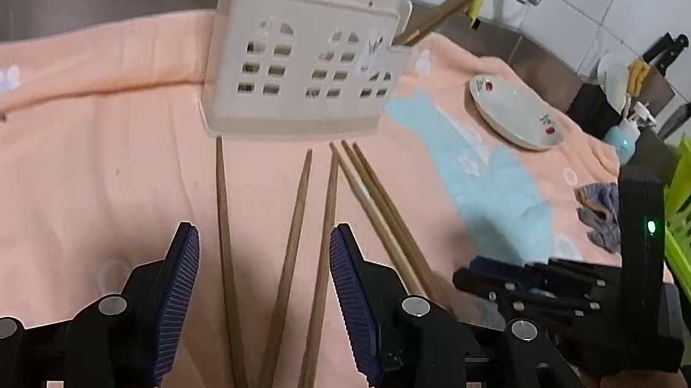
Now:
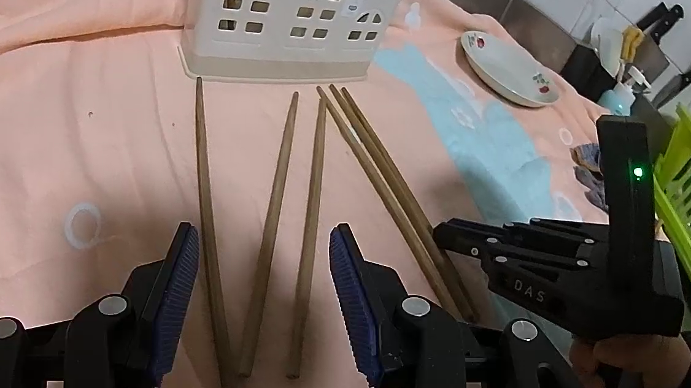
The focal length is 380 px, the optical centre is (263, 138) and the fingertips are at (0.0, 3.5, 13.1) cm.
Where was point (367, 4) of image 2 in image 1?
[378, 64]
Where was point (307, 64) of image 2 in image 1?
[321, 121]
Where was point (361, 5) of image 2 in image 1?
[372, 65]
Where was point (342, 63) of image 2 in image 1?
[354, 119]
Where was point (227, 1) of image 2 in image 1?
[246, 66]
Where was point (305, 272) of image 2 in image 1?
[315, 322]
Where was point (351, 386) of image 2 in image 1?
out of view
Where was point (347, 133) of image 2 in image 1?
[357, 189]
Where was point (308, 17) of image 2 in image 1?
[322, 79]
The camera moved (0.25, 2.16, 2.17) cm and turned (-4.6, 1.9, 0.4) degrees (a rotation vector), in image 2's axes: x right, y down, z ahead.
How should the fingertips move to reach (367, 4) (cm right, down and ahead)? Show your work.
Same point in image 1: (378, 64)
Lens distortion: too large to triangulate
Depth by eye ≈ 31.3 cm
Right of the camera ≈ 9.2 cm
Down from the camera ≈ -11.9 cm
Offset = (right, down, depth) - fingertips = (9.2, -11.9, 31.3) - (0.0, 3.5, 13.1) = (9.2, -15.4, 18.2) cm
Between the fingers? no
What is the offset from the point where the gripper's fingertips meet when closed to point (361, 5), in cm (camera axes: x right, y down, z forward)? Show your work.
Same point in image 1: (372, 65)
Lens distortion: too large to triangulate
Depth by eye ≈ 31.0 cm
Right of the camera ≈ 8.5 cm
Down from the camera ≈ -11.7 cm
Offset = (right, down, depth) - fingertips = (8.5, -11.7, 31.0) - (0.0, 3.5, 13.1) = (8.5, -15.2, 17.9) cm
Between the fingers? no
